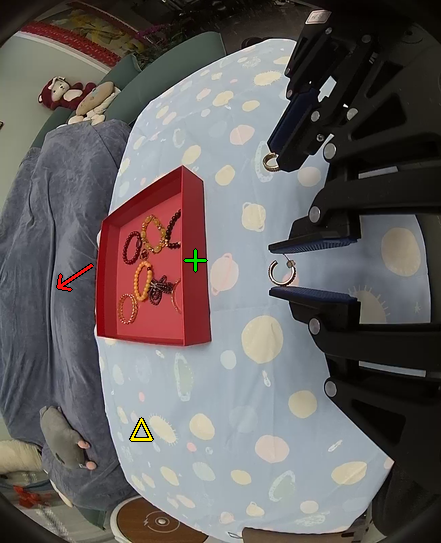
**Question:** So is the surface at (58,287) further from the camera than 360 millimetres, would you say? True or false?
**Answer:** true

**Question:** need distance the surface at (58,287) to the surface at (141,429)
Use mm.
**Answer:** 827 millimetres

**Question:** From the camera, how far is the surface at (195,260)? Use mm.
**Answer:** 257 millimetres

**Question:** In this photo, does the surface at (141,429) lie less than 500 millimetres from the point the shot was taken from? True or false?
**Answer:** true

